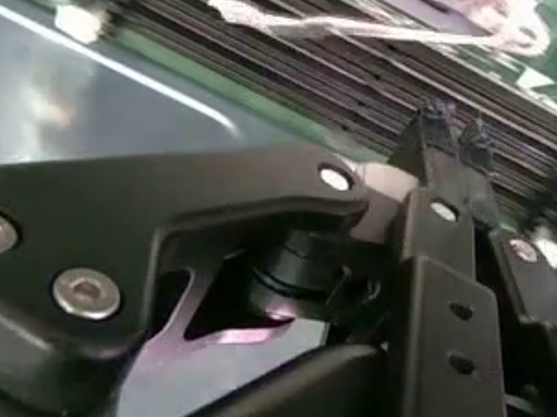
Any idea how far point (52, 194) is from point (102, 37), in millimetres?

Approximately 145 mm.

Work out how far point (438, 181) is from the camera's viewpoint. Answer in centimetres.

Approximately 13 cm.

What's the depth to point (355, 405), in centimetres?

Approximately 8 cm.

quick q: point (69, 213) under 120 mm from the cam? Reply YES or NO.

YES.

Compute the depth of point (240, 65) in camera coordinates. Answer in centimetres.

Approximately 21 cm.

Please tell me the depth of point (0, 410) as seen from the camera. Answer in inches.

Approximately 3 in.

